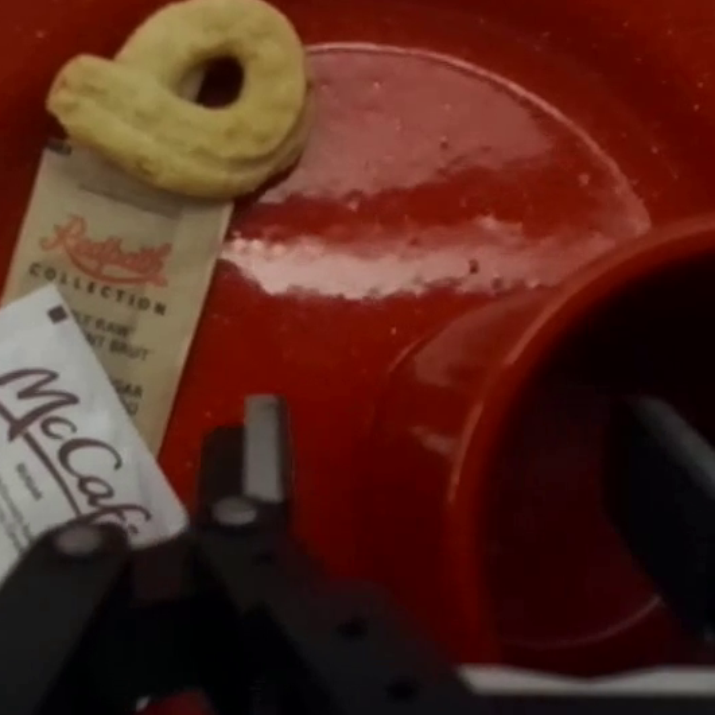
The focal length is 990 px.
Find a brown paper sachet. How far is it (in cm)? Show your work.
Location: (119, 240)
Opposite edges: (10, 266), (197, 324)
Apparent size = √((197 - 10)² + (324 - 266)²) = 196 px
Physical size ≈ 4.1 cm
Distance = focal length × physical size / apparent size = 990 × 4.1 / 196 = 20.7 cm
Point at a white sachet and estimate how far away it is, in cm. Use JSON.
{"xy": [41, 462], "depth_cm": 19.5}
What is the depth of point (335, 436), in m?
0.21
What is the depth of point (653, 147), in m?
0.22
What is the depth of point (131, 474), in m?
0.20
